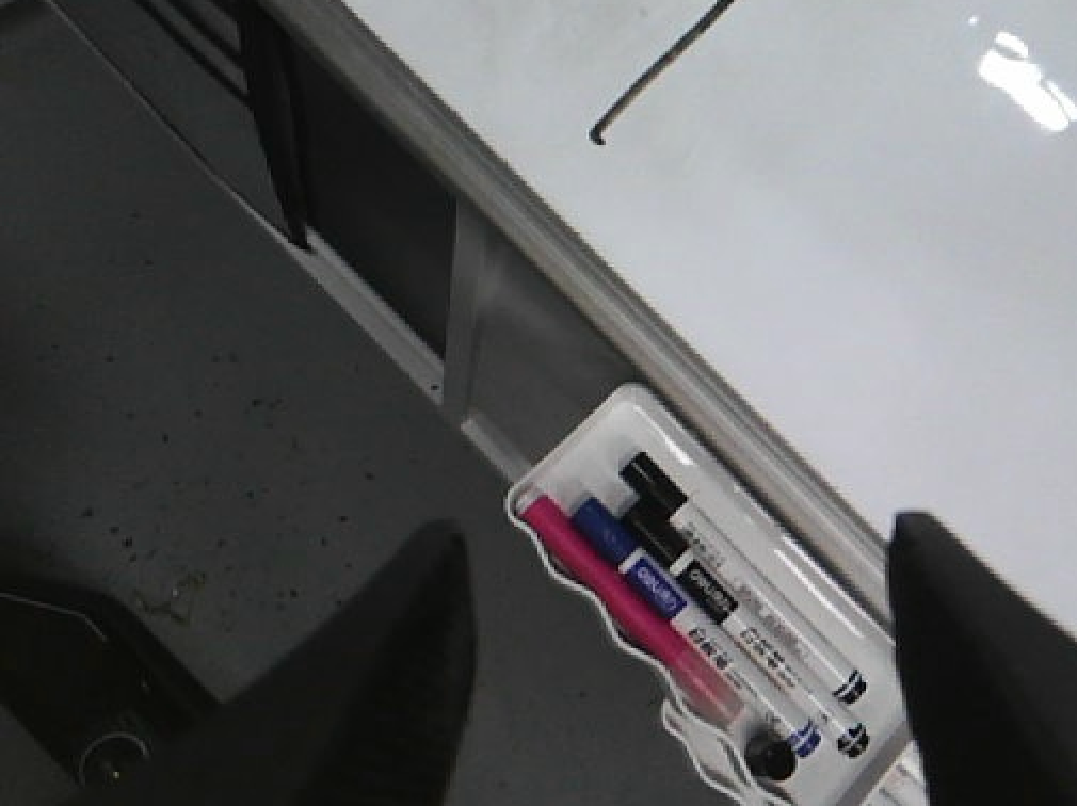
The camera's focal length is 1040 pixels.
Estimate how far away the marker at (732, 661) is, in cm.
43.9
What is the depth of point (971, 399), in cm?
29.8
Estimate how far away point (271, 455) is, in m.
1.104
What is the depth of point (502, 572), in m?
1.105
